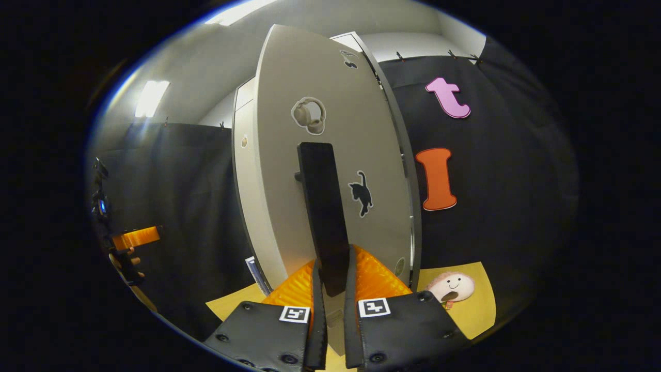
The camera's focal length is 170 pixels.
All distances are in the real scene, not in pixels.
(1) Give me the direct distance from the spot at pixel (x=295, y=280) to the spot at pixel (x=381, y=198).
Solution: 5.8 inches.
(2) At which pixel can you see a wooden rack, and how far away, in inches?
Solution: Not in frame.
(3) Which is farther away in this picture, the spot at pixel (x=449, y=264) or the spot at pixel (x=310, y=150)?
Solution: The spot at pixel (x=449, y=264).
